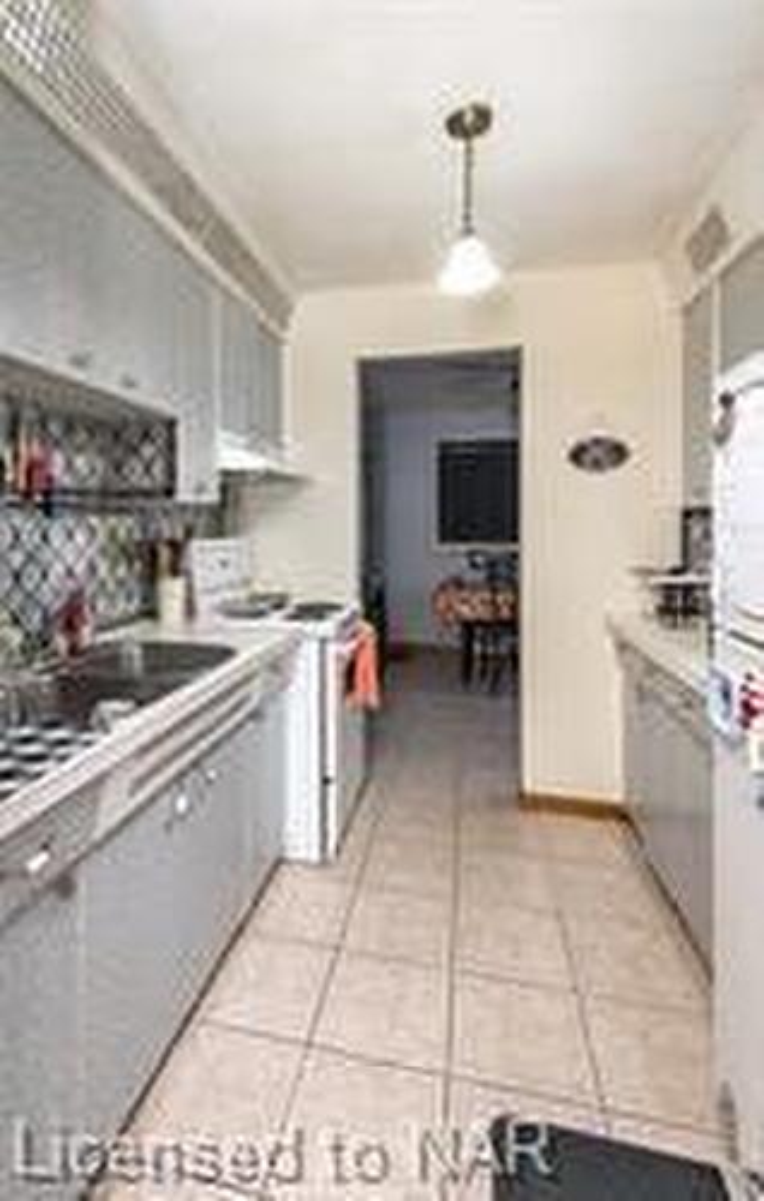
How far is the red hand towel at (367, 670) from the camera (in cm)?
374.2
